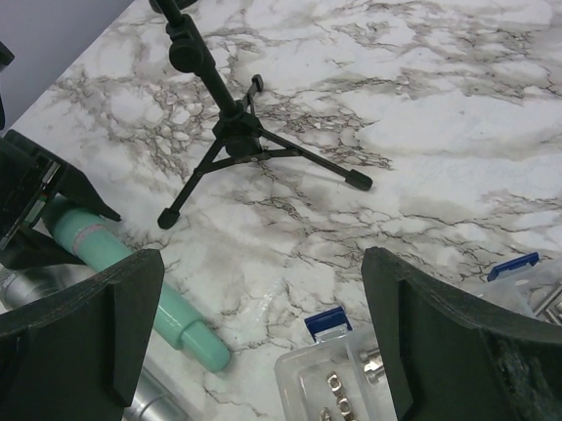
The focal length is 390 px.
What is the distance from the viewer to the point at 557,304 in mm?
239

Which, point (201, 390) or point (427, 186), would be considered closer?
point (201, 390)

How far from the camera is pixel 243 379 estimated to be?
0.919 ft

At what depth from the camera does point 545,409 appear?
2.17 inches

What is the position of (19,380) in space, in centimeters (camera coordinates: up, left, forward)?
(-3.0, 4.7, 6.8)

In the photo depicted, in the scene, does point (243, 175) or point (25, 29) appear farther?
point (25, 29)

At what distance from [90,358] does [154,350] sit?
0.241m

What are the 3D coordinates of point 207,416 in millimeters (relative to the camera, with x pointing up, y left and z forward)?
(-149, 53, 275)

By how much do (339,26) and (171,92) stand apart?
0.726 ft

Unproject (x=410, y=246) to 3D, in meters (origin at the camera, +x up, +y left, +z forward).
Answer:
(-0.027, -0.098, 0.291)

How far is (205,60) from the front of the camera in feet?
0.865

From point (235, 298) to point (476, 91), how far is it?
0.280m

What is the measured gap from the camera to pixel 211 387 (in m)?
0.284

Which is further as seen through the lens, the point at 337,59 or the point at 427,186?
the point at 337,59

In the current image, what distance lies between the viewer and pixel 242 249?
0.336 metres

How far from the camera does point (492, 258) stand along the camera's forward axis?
269 mm

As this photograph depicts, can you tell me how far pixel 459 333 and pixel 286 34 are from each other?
0.465 metres

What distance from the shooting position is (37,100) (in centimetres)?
58.1

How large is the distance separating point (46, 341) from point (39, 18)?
0.691 metres

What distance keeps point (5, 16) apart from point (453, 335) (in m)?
0.719

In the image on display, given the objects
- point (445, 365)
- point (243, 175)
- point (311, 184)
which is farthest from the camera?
point (243, 175)

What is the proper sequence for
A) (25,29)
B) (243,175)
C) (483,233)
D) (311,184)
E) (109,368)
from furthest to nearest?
(25,29) → (243,175) → (311,184) → (483,233) → (109,368)

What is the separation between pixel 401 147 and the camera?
33.8cm
